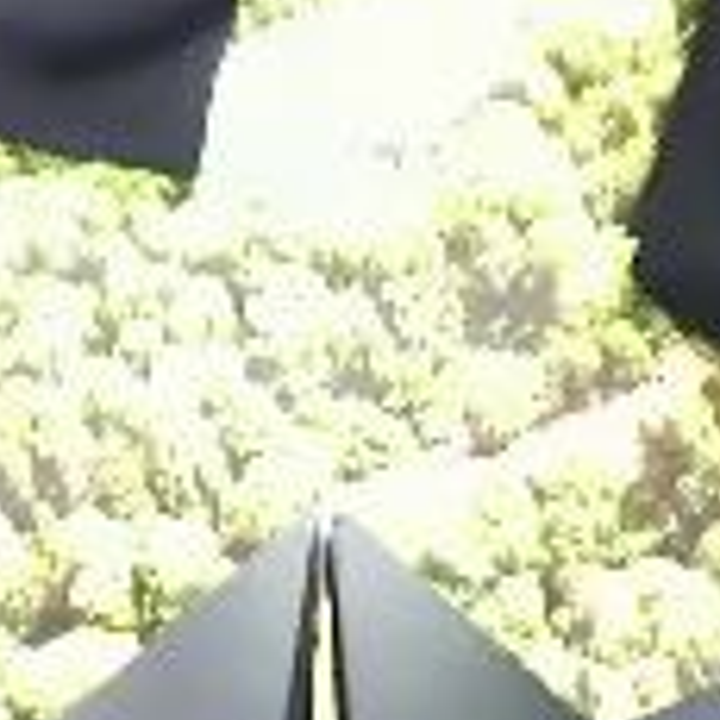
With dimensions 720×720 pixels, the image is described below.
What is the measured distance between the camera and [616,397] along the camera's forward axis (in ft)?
1.878

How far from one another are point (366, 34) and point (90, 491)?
207 mm

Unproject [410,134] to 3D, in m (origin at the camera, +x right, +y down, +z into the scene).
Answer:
(0.019, -0.087, 0.579)

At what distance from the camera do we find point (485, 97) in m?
0.588

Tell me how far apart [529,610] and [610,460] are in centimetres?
6.5

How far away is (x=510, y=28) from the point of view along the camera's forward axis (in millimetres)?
595

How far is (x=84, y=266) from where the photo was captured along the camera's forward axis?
54.9 cm

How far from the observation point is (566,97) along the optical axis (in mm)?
593

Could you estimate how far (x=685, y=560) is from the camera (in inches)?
22.23

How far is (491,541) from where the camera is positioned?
553 mm

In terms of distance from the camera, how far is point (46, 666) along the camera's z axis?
0.515 metres

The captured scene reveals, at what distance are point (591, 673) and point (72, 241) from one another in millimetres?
246

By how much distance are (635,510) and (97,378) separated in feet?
0.670

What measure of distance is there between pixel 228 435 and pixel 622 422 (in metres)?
0.149

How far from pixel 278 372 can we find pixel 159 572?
8.5 cm

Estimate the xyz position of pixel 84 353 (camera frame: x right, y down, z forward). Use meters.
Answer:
(-0.100, -0.002, 0.541)

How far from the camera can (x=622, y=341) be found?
0.577 meters

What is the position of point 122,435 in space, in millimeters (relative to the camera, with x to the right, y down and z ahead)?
(-85, 27, 537)
